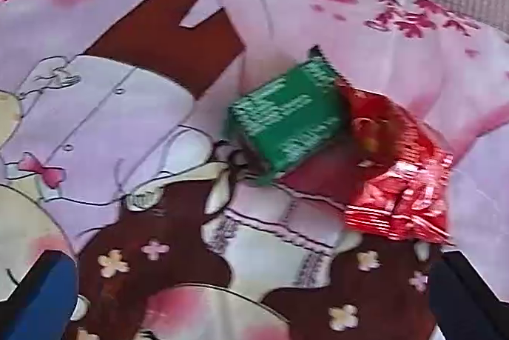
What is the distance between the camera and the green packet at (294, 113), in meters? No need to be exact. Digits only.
0.22
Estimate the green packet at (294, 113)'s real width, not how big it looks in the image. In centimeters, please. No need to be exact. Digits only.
4
